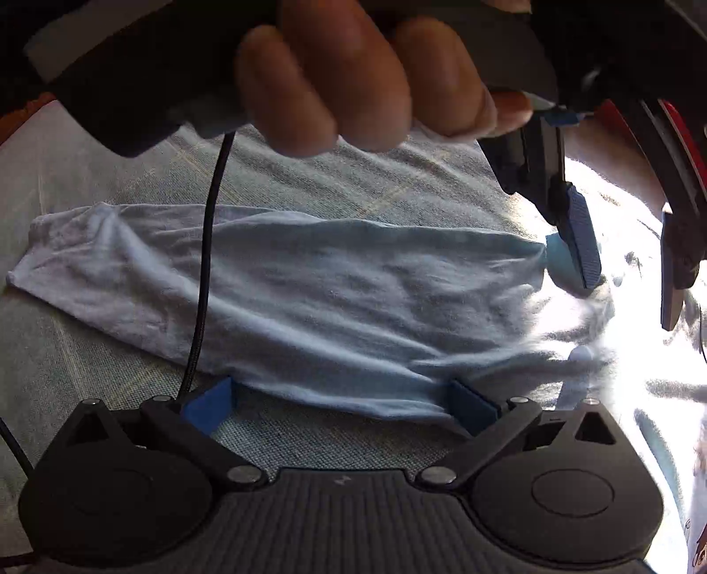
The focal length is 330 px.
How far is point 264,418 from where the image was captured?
0.13 metres

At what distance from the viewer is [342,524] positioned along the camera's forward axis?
44 millimetres

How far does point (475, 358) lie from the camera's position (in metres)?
0.14

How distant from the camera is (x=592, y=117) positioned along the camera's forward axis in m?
0.31

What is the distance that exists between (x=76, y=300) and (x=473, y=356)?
237 mm

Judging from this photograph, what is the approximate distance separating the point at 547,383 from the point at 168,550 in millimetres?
161

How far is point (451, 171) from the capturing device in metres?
0.23

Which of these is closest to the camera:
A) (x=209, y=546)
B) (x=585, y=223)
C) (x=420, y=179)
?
(x=209, y=546)

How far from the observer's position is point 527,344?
5.75 inches

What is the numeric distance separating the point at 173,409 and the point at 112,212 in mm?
202

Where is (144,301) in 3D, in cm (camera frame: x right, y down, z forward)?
(-11.2, -0.1, 16.3)

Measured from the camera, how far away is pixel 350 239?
18.1 cm

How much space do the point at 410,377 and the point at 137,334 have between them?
141mm

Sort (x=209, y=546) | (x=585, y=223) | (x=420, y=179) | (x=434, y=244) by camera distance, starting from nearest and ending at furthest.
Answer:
1. (x=209, y=546)
2. (x=585, y=223)
3. (x=434, y=244)
4. (x=420, y=179)

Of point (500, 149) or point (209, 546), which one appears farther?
point (500, 149)

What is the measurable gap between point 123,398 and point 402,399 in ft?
0.45

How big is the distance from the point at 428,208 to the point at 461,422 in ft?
0.45

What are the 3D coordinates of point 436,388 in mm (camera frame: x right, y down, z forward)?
(41, 37, 137)

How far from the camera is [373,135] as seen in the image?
0.07 m

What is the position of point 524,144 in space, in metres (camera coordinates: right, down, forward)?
(0.081, -0.071, 0.118)

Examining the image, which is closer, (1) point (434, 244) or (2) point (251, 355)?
(2) point (251, 355)

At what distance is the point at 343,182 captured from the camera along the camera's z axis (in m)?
0.22

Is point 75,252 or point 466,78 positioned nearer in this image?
point 466,78
